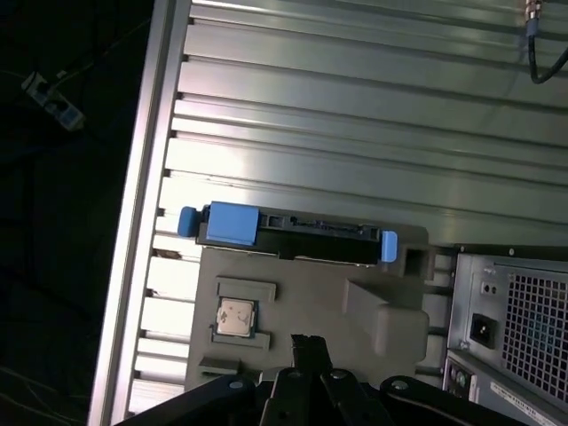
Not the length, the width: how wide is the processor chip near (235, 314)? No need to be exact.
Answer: About 33 millimeters.
